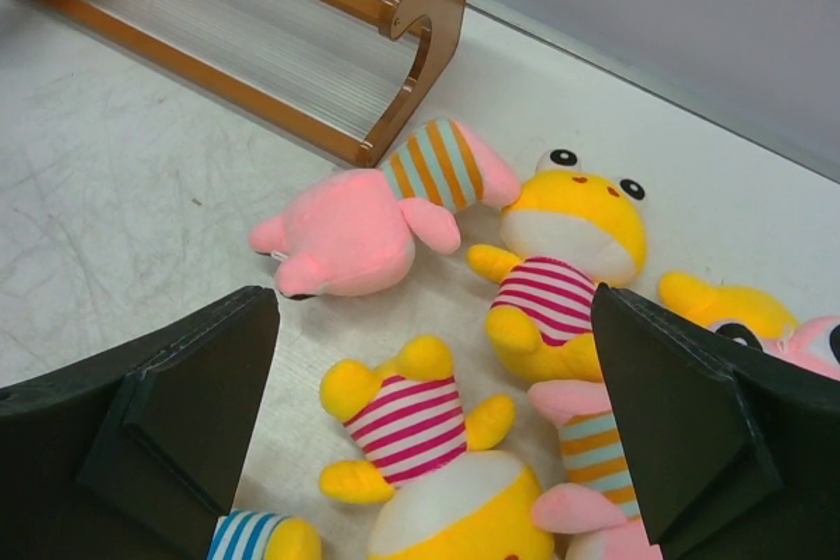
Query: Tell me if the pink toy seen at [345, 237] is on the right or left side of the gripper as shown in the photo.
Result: Left.
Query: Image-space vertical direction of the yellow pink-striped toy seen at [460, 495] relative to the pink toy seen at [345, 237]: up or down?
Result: Down.
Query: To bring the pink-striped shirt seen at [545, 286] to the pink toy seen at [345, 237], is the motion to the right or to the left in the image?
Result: Left.
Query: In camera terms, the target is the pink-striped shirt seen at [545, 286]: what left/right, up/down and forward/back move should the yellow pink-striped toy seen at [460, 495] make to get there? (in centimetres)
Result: 6.7 cm to the right, 11.9 cm up, 7.9 cm forward.
